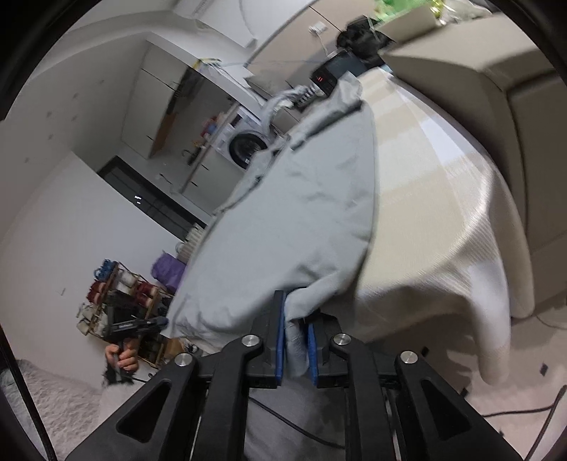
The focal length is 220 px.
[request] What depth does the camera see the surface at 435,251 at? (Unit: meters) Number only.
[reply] 0.080
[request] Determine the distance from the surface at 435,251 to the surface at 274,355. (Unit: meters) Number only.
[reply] 0.082
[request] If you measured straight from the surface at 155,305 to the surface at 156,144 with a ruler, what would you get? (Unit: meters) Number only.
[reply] 2.411
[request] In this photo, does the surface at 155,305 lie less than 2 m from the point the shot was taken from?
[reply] yep
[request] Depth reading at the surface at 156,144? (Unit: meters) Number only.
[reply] 2.506
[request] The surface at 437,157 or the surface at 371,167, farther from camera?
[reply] surface at 371,167
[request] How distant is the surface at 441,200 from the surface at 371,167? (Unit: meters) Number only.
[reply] 0.076
